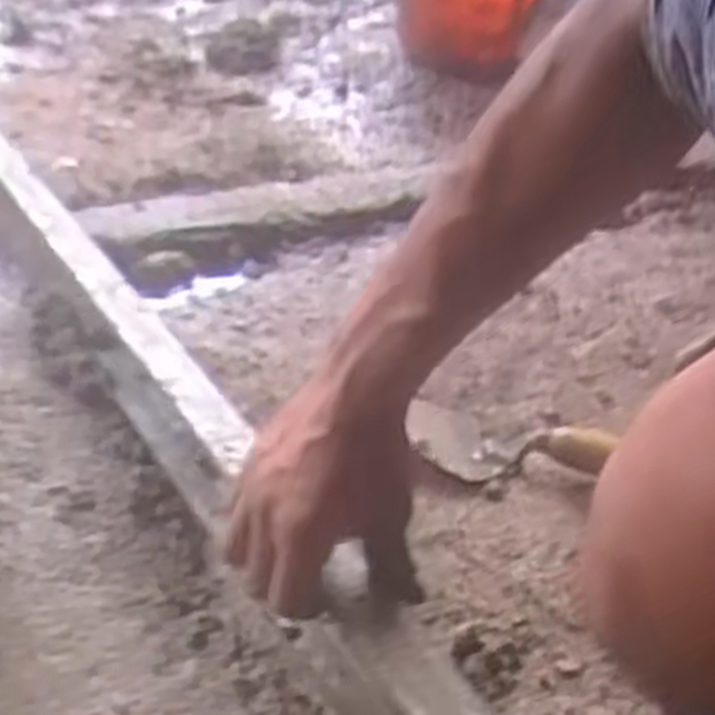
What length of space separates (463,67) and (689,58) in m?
1.21

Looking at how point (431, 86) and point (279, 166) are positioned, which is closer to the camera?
point (279, 166)

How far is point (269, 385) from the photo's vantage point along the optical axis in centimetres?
97.9

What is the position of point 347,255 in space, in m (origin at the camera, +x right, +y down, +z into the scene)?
(-0.010, -0.104, 1.157)

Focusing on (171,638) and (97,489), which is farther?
(97,489)

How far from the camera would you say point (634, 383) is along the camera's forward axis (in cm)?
100.3

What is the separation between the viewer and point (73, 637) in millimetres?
737

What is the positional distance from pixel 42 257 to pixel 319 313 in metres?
0.28

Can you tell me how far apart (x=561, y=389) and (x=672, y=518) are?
0.71m

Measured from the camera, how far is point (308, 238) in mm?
1180

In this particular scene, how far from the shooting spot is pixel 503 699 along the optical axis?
0.73 meters

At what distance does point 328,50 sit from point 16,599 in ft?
3.69

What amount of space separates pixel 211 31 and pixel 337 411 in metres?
1.26

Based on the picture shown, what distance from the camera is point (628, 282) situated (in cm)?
111.7

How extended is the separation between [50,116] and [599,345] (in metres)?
0.85

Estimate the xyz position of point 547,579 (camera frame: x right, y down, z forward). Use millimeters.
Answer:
(137, 161, 810)

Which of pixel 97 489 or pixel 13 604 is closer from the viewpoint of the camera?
pixel 13 604

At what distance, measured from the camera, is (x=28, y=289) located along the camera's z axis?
105.7cm

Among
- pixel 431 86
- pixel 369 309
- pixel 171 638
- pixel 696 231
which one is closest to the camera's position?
pixel 369 309

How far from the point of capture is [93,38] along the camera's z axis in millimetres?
1779

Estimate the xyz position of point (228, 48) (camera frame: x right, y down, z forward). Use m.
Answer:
(-0.188, -0.449, 1.639)

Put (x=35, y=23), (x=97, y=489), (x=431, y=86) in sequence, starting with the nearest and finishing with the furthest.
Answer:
(x=97, y=489)
(x=431, y=86)
(x=35, y=23)

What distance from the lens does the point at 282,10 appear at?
176.4 centimetres
